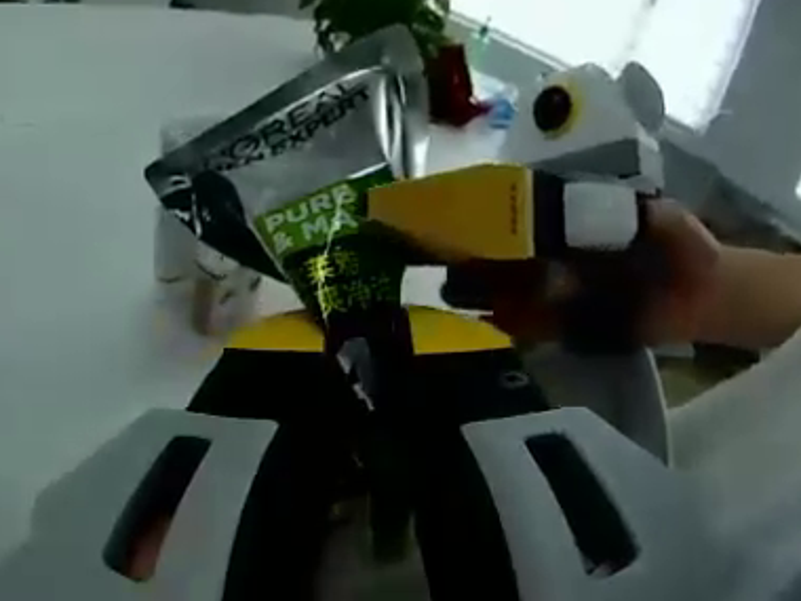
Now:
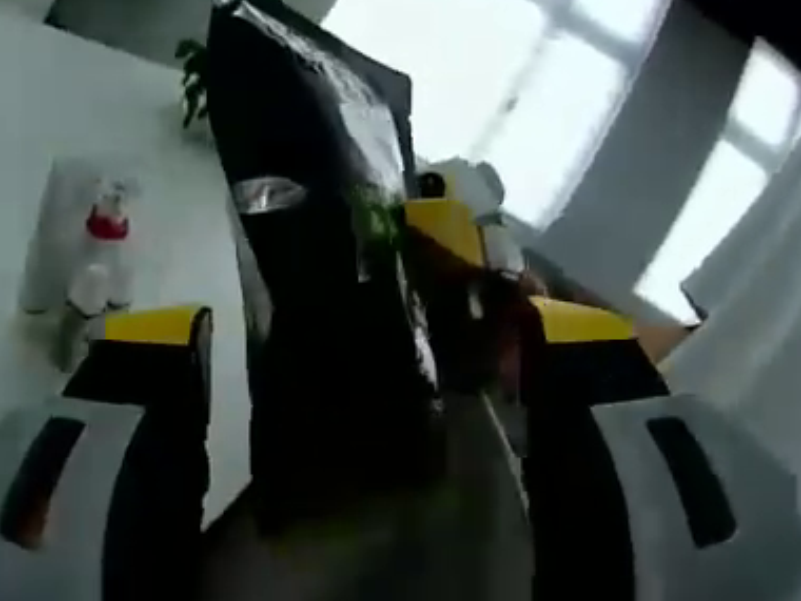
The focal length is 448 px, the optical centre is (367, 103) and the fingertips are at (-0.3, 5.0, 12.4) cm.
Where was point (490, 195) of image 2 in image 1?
[626, 107]
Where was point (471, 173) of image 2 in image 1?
[604, 84]
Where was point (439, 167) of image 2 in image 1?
[565, 79]
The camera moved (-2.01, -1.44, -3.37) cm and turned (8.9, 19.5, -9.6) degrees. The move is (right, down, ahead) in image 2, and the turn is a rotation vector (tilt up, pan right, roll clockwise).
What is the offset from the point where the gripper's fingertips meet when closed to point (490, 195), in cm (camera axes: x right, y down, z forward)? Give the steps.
Same point in image 1: (626, 107)
Lens distortion: too large to triangulate
Depth by eye ≈ 26.2 cm
Right of the camera ≈ 7.5 cm
Down from the camera ≈ 5.6 cm
From the fingertips = (right, down, depth) - fingertips = (7.5, 5.6, 26.2) - (-0.3, 5.0, 12.4) = (7.8, 0.6, 13.8) cm
Between the fingers? no
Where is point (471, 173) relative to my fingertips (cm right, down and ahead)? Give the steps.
Same point in image 1: (604, 84)
Lens distortion: too large to triangulate
Depth by eye ≈ 27.3 cm
Right of the camera ≈ 6.5 cm
Down from the camera ≈ 4.4 cm
From the fingertips = (right, down, depth) - fingertips = (6.5, 4.4, 27.3) - (-0.3, 5.0, 12.4) = (6.8, -0.6, 14.9) cm
Between the fingers? no
